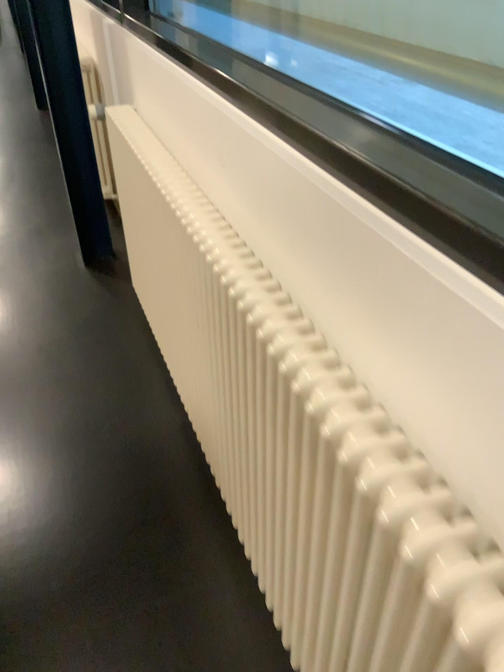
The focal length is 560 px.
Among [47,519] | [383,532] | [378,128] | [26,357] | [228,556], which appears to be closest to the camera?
[383,532]

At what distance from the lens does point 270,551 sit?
114 centimetres

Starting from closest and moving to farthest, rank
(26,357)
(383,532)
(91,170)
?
(383,532)
(26,357)
(91,170)

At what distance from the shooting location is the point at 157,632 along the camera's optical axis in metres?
1.34

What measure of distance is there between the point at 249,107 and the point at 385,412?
25.0 inches

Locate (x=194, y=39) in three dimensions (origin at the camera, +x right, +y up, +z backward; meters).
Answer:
(-0.16, 0.80, -1.55)

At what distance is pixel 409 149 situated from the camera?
0.77 m

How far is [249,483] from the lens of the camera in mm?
1209

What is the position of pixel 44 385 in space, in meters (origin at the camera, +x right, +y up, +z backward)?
(-0.76, -0.21, -2.08)

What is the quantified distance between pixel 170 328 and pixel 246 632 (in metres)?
0.82

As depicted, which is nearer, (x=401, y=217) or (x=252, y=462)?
(x=401, y=217)

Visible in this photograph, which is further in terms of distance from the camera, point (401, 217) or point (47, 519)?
point (47, 519)

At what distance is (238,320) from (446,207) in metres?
0.44

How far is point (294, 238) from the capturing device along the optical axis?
3.14ft

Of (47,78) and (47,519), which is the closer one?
(47,519)

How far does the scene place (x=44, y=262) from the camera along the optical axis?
2.89m

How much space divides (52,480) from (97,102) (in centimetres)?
200

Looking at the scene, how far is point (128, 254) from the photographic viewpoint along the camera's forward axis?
2.21m

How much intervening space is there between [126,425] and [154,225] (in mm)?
709

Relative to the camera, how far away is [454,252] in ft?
1.98

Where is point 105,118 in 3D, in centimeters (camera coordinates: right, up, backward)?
(-54, 77, -206)

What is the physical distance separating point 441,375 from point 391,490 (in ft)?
0.47

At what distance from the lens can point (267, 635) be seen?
133 cm
